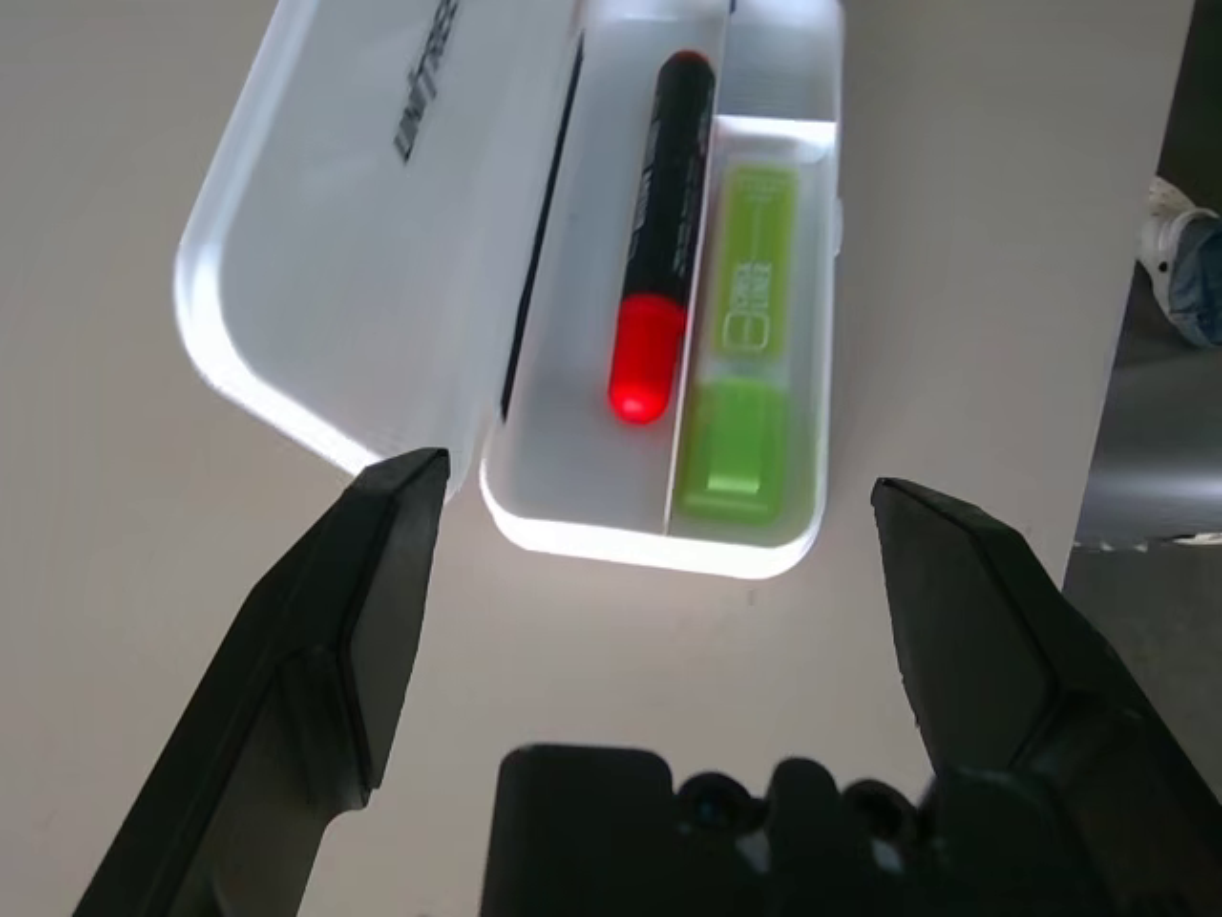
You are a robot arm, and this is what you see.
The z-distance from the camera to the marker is 8 inches.
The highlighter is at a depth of 8 inches.
